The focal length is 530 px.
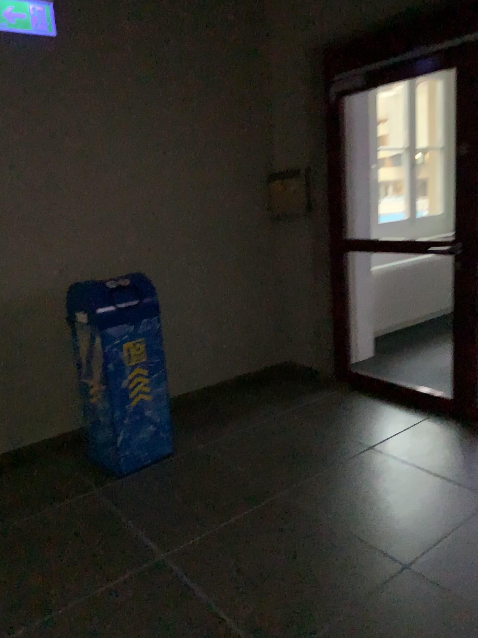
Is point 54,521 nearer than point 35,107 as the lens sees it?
Yes

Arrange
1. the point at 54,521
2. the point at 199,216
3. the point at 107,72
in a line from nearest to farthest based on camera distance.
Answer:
the point at 54,521
the point at 107,72
the point at 199,216

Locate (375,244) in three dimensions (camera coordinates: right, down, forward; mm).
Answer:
(938, -460, 3592)

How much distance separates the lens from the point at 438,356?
475cm

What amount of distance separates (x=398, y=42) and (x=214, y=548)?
298 centimetres

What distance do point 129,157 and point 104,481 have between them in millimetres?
2003

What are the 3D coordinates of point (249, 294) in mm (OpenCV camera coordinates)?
(88, -142, 4188)

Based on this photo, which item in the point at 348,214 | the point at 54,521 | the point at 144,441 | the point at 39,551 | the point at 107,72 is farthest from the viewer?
the point at 348,214

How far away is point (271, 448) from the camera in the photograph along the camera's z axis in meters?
3.10

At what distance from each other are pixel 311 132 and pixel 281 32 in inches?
28.3

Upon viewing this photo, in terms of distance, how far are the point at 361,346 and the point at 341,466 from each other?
71.3 inches

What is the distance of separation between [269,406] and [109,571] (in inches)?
69.6

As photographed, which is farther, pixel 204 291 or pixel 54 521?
pixel 204 291

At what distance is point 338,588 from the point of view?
196 centimetres

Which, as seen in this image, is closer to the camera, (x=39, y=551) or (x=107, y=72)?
(x=39, y=551)

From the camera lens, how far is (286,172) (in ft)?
13.2

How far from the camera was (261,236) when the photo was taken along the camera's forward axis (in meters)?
4.20

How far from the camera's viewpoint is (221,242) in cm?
397

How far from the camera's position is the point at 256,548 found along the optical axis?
223cm

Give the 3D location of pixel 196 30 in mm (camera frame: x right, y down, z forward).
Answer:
(-283, -1934, 3629)

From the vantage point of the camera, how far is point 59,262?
3.25 meters

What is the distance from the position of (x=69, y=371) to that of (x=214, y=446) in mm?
1039

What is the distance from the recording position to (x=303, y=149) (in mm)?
4016
